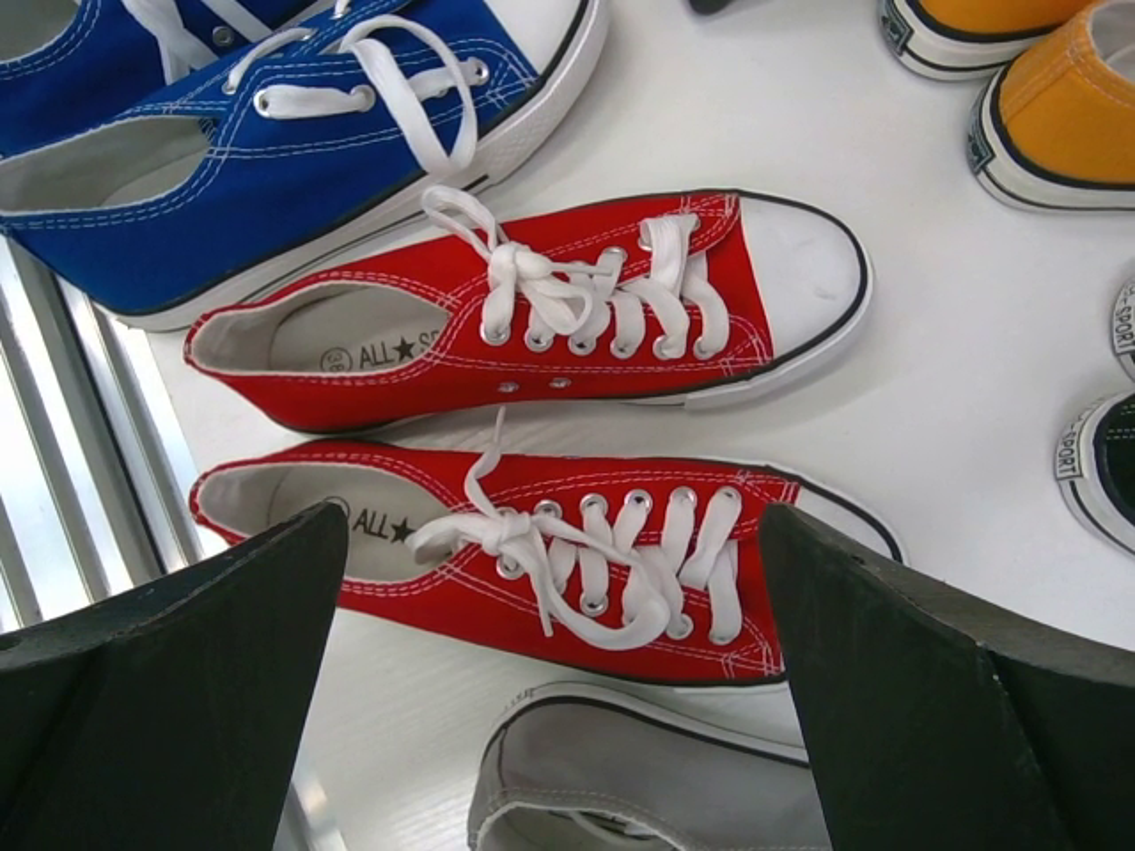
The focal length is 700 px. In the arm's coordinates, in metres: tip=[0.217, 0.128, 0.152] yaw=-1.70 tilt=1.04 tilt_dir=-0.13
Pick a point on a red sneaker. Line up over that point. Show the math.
Red sneaker: pixel (696, 300)
Going straight down, the gripper lands at: (550, 533)
Error right in the image ≈ 0.051 m
Error up in the image ≈ 0.083 m
Image right, in the arm's axes = (cos(yaw), sin(yaw)) = (cos(-1.70), sin(-1.70)) = (-0.129, -0.992)
Image up, in the arm's axes = (-sin(yaw), cos(yaw)) = (0.992, -0.129)
Move = error right × image right + error up × image up = 0.051 × (-0.129, -0.992) + 0.083 × (0.992, -0.129) = (0.076, -0.061) m
Target = tip + move = (0.217, 0.128) + (0.076, -0.061) = (0.293, 0.067) m
Distance to move = √(0.076² + (-0.061)²) = 0.097 m
Lined up before the move (within 0.02 m)? 0.097 ≥ 0.02, so no
